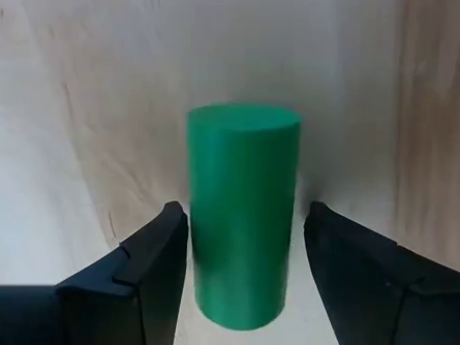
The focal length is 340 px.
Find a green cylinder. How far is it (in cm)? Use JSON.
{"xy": [244, 134], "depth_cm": 7.8}
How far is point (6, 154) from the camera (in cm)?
11.5
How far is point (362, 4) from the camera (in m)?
0.085
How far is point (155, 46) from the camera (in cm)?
9.5
